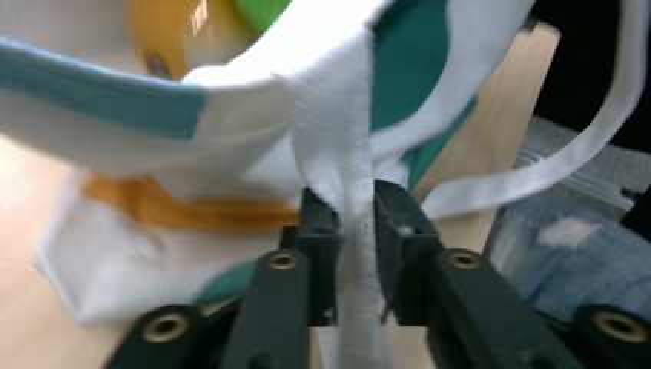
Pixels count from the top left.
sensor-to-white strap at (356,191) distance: 96 mm
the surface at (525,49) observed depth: 403 mm
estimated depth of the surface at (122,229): 189 mm
